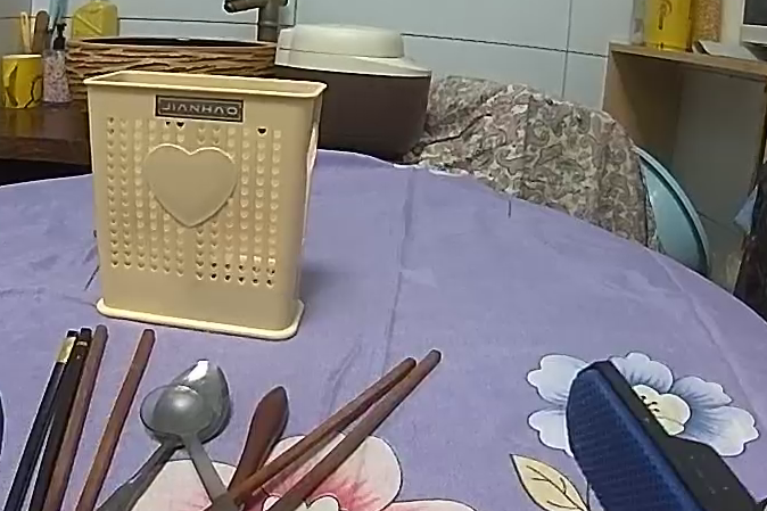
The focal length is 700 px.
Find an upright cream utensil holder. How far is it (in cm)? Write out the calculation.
Position in the image: (201, 204)
Edges: (95, 191), (305, 211)
Span in pixels = sqrt((305 - 95)^2 + (211 - 191)^2) = 211 px
Physical span: about 13.1 cm
Depth = focal length * physical span / span in pixels = 700 * 13.1 / 211 = 43.5 cm
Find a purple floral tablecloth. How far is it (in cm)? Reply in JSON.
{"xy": [398, 255], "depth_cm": 58.1}
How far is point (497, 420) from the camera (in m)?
0.342
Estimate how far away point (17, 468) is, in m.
0.280
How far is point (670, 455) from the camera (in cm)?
7.9
